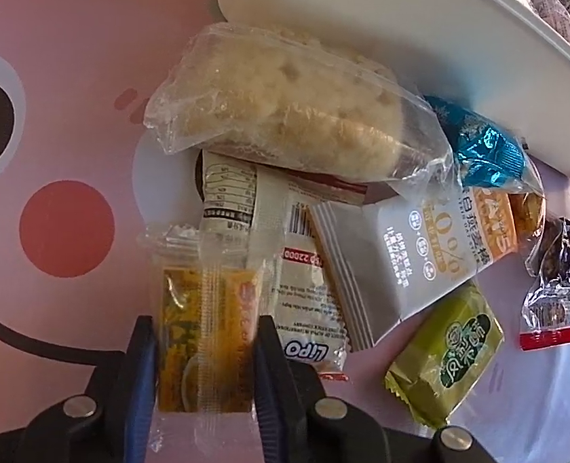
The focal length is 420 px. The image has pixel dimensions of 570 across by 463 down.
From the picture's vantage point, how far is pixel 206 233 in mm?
135

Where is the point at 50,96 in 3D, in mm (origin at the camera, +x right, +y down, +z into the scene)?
(-86, -52, 133)

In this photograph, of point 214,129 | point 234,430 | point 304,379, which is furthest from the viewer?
point 234,430

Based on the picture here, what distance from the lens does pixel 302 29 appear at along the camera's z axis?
148 mm

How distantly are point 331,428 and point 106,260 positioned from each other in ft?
0.318

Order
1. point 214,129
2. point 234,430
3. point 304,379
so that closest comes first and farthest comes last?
point 304,379 < point 214,129 < point 234,430

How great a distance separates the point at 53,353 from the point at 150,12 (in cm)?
14.2

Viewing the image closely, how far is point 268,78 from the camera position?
12.9 cm

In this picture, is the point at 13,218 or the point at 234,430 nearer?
the point at 13,218

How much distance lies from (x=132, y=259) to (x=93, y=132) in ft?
0.163

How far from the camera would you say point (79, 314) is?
0.128 metres

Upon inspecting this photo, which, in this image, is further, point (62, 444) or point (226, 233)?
point (226, 233)

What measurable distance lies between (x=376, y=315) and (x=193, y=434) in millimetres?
78

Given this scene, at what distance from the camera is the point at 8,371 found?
0.375 feet

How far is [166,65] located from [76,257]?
8.3 cm

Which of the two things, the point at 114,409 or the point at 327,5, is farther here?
the point at 327,5

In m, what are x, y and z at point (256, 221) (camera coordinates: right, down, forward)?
(-0.010, -0.003, 0.141)

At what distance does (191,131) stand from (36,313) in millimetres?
81

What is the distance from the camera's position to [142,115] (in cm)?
14.6

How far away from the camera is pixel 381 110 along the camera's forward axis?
144mm

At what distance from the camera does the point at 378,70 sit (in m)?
0.156

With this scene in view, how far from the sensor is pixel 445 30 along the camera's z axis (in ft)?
0.449

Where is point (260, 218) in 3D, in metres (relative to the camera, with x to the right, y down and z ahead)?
(-0.008, -0.004, 0.142)
